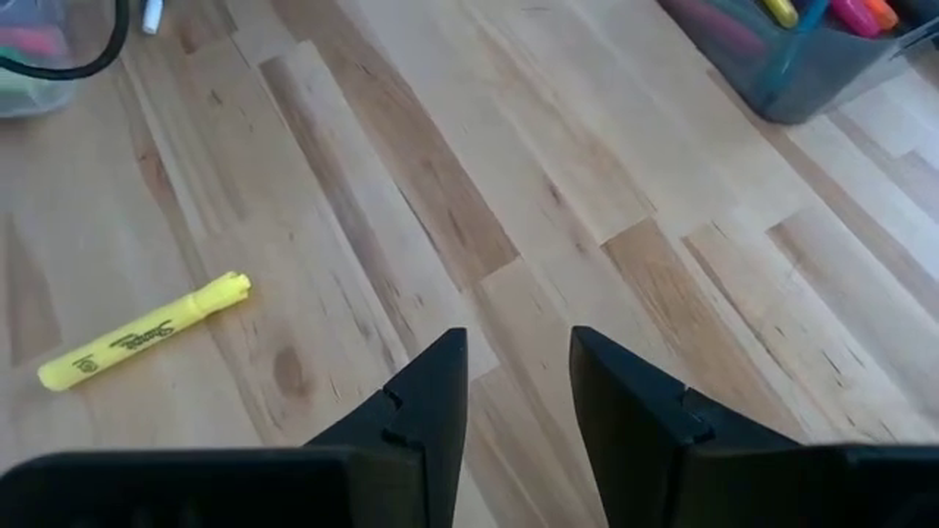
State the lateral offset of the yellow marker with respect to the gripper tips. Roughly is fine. Left 0.21 metres
